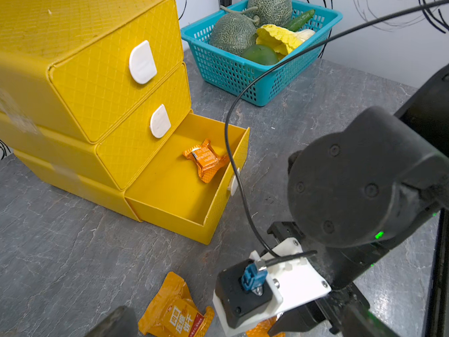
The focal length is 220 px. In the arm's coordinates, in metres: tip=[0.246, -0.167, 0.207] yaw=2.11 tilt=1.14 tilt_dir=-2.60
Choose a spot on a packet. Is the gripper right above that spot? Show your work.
Packet: pixel (172, 319)
Spot straight below the gripper: (238, 335)
Error right in the image ≈ -0.075 m
Error up in the image ≈ 0.027 m
Image right, in the arm's axes = (cos(yaw), sin(yaw)) = (cos(2.11), sin(2.11)) = (-0.513, 0.858)
Image up, in the arm's axes = (-sin(yaw), cos(yaw)) = (-0.858, -0.513)
Move = error right * image right + error up * image up = -0.075 * (-0.513, 0.858) + 0.027 * (-0.858, -0.513) = (0.015, -0.078) m
Goal = tip + move = (0.246, -0.167) + (0.015, -0.078) = (0.261, -0.245) m
Distance to move = sqrt(0.015^2 + (-0.078)^2) = 0.079 m
Lined up (within 0.02 m)? 0.079 >= 0.02, so no
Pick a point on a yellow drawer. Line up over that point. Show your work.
Yellow drawer: pixel (28, 50)
Spot straight below the gripper: (238, 335)
Error right in the image ≈ -0.178 m
Error up in the image ≈ 0.182 m
Image right, in the arm's axes = (cos(yaw), sin(yaw)) = (cos(2.11), sin(2.11)) = (-0.513, 0.858)
Image up, in the arm's axes = (-sin(yaw), cos(yaw)) = (-0.858, -0.513)
Move = error right * image right + error up * image up = -0.178 * (-0.513, 0.858) + 0.182 * (-0.858, -0.513) = (-0.065, -0.246) m
Goal = tip + move = (0.246, -0.167) + (-0.065, -0.246) = (0.181, -0.413) m
Distance to move = sqrt((-0.065)^2 + (-0.246)^2) = 0.254 m
Lined up already (within 0.02 m)? 0.254 >= 0.02, so no
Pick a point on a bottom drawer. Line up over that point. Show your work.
Bottom drawer: pixel (170, 198)
Spot straight below the gripper: (238, 335)
Error right in the image ≈ -0.111 m
Error up in the image ≈ 0.193 m
Image right, in the arm's axes = (cos(yaw), sin(yaw)) = (cos(2.11), sin(2.11)) = (-0.513, 0.858)
Image up, in the arm's axes = (-sin(yaw), cos(yaw)) = (-0.858, -0.513)
Move = error right * image right + error up * image up = -0.111 * (-0.513, 0.858) + 0.193 * (-0.858, -0.513) = (-0.109, -0.194) m
Goal = tip + move = (0.246, -0.167) + (-0.109, -0.194) = (0.137, -0.361) m
Distance to move = sqrt((-0.109)^2 + (-0.194)^2) = 0.223 m
Lined up already (within 0.02 m)? 0.223 >= 0.02, so no
